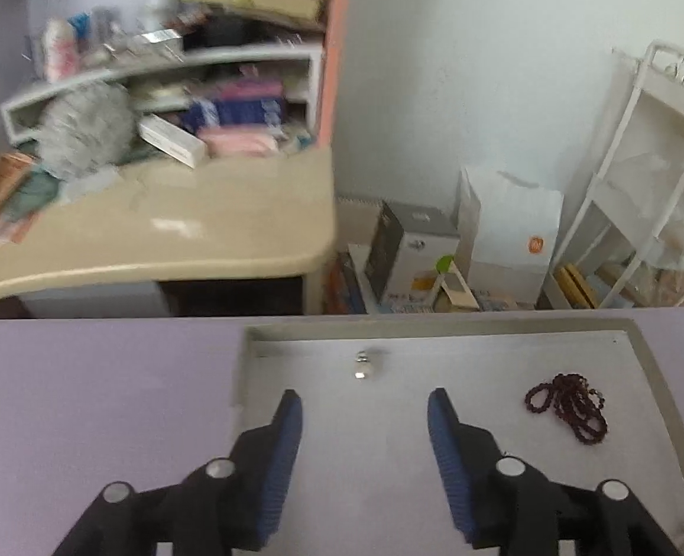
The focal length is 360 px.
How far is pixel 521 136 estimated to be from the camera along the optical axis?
0.654m

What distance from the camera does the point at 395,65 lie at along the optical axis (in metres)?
0.562

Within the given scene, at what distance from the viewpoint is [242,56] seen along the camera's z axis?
357mm

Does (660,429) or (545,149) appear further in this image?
(545,149)

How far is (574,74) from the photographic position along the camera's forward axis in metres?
0.533

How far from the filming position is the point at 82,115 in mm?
300

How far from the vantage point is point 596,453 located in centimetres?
17.4

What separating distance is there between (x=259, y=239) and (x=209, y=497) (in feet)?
0.824

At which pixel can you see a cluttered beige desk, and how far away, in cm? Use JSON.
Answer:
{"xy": [161, 245], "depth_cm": 28.5}

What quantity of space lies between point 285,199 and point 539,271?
2.138 ft

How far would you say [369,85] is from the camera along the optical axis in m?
0.589

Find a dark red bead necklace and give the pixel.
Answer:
[569,406]

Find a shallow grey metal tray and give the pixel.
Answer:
(681, 440)

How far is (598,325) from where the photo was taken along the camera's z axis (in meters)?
0.232

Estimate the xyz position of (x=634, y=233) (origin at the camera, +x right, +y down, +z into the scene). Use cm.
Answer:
(56.5, -10.3, 53.8)

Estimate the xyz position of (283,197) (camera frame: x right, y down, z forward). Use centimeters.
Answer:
(-5.6, -7.7, 34.1)

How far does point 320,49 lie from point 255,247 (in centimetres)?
24.5

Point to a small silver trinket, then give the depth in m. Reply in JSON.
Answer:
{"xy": [363, 366], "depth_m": 0.206}

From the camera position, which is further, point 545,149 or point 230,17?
point 545,149

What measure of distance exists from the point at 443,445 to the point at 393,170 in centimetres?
69.1

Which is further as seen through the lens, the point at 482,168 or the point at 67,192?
the point at 482,168

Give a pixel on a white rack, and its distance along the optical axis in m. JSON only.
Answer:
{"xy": [657, 162], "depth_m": 0.480}
